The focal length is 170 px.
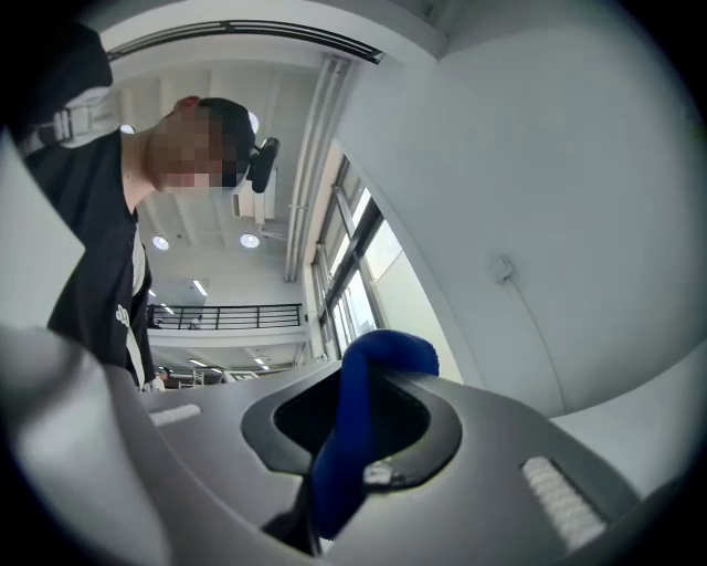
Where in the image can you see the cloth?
[358,408]

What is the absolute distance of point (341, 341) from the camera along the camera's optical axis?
2.750 metres

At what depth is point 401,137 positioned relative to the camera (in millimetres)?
889

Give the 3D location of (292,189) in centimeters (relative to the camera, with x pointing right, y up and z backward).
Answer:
(-151.6, 215.8, -351.6)

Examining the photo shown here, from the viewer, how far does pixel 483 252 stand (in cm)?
55.2

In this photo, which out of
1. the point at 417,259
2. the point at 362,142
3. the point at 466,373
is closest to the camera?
the point at 466,373

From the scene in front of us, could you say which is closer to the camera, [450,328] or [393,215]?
[450,328]

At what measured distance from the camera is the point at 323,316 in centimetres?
376.1

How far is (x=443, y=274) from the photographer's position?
72.7 cm

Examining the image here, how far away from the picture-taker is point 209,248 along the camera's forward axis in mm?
4027

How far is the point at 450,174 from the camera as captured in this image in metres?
0.639

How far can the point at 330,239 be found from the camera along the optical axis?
3.679 metres

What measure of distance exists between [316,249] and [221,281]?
303.0cm

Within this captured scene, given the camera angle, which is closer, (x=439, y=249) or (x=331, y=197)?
(x=439, y=249)

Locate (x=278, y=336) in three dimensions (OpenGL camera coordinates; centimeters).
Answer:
(-218.8, -155.6, -434.9)

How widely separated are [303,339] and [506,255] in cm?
495.0

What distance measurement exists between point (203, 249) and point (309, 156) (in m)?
4.423

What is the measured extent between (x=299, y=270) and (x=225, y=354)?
3677mm
